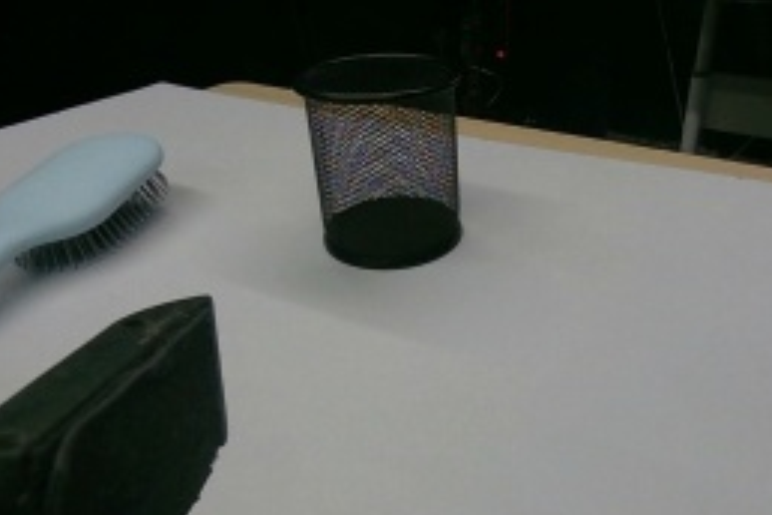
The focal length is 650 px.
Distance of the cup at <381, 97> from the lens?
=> 310 mm.
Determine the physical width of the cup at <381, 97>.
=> 75 mm.
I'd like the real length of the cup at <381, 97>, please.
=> 123 mm.
